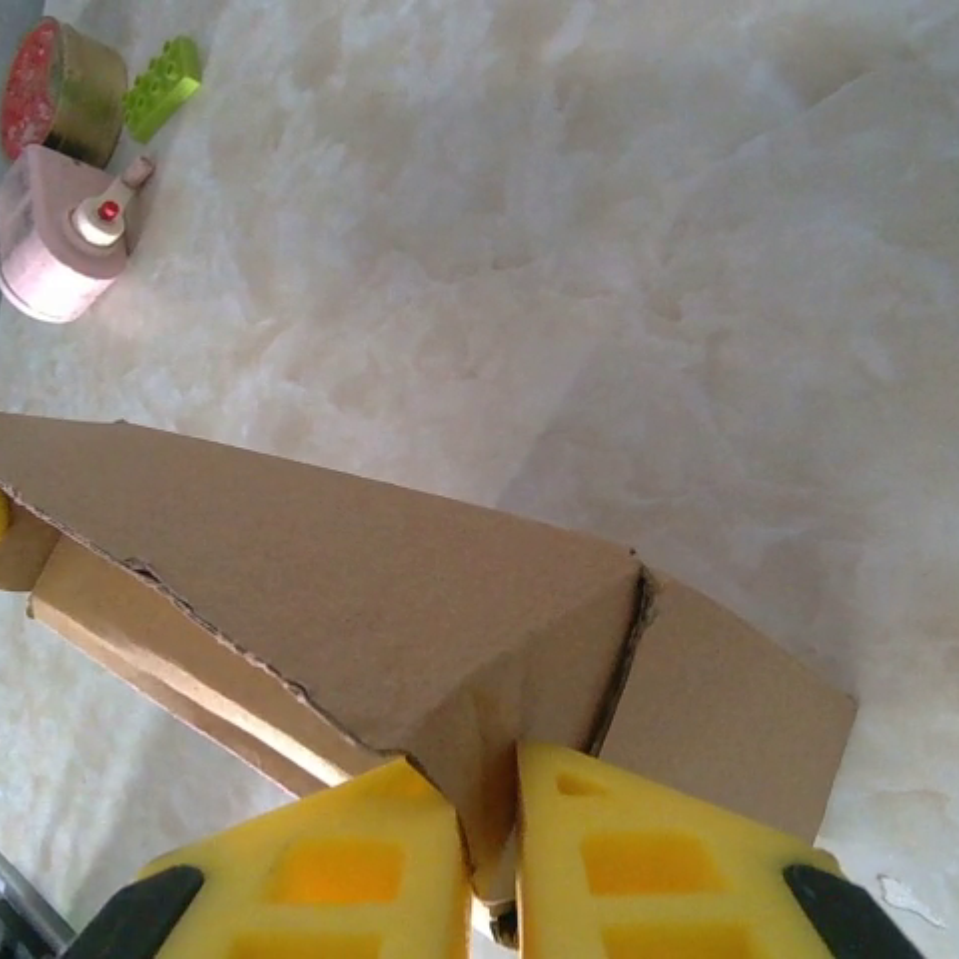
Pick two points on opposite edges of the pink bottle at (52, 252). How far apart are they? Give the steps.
Physical size ≈ 9.8 cm
Endpoints: (34, 316), (79, 162)
Apparent size = √((79 − 34)² + (316 − 162)²) = 160 px
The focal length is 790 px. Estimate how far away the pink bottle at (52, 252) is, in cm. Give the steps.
Distance from the camera = focal length × physical size ÷ apparent size = 790 × 9.8 ÷ 160 = 48.4 cm
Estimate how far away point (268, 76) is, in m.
0.42
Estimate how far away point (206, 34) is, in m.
0.46
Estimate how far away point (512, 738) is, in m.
0.09
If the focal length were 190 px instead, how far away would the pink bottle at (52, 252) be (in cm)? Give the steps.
Distance from the camera = focal length × physical size ÷ apparent size = 190 × 9.8 ÷ 160 = 11.6 cm
